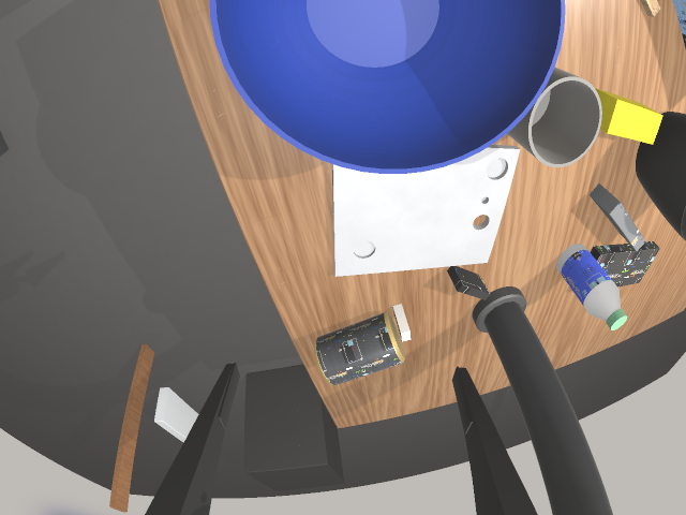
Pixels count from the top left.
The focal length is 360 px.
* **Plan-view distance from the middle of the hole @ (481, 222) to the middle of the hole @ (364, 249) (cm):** 14.3
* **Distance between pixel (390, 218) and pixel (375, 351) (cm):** 17.4
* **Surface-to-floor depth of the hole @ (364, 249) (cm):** 0.4
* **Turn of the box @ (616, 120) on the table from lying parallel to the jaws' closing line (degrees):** 2
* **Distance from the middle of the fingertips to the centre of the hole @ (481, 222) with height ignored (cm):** 21.3
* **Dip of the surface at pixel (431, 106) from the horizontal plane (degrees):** 56
